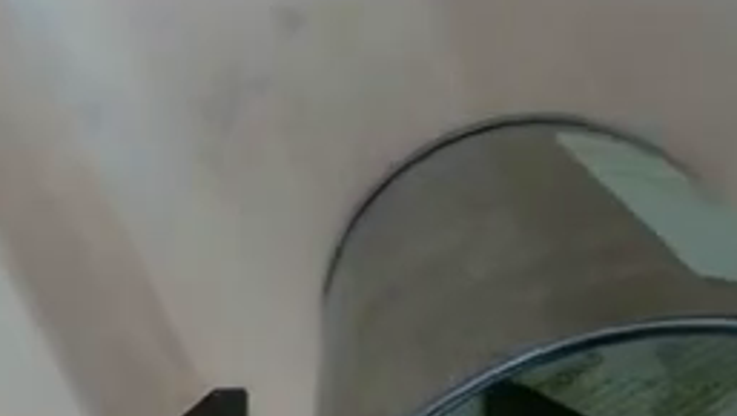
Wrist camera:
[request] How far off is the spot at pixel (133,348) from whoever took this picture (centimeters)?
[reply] 18.2 cm.
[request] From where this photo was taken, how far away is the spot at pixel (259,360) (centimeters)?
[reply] 18.3 cm.
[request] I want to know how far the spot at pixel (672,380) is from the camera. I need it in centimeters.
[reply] 10.6 cm.
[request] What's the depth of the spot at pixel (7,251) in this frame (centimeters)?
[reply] 17.6 cm.
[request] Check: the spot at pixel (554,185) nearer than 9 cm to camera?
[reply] Nope.
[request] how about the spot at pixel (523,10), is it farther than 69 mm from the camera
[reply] Yep.
